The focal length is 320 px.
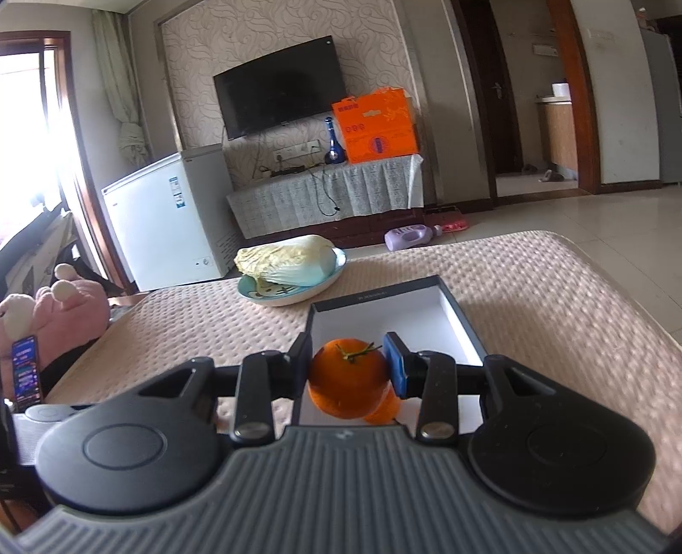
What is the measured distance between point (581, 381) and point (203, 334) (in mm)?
521

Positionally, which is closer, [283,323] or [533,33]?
[283,323]

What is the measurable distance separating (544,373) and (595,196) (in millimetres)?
2497

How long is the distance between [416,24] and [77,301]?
2.261m

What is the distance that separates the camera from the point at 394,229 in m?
1.777

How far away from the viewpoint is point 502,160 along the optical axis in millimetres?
2943

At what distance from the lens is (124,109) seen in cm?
191.2

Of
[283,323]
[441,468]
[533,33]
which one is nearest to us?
[441,468]

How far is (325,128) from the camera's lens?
2032 mm

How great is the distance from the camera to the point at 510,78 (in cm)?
257.1

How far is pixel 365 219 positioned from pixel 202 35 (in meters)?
1.947

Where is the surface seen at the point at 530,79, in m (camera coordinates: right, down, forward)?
(1.959, -1.949, 2.519)

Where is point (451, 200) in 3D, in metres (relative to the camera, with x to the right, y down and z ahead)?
(0.736, -0.436, 2.096)

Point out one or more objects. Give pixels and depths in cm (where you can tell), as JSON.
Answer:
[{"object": "box", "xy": [426, 311], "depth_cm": 39.7}, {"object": "phone", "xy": [27, 369]}, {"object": "green stem", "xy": [348, 356], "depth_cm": 11.4}, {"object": "pink plush toy", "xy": [51, 307]}]

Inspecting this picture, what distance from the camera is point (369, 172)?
5.619 feet

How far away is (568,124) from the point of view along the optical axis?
7.007 ft

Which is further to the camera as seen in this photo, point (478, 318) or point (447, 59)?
point (447, 59)

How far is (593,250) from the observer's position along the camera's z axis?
129.4 centimetres
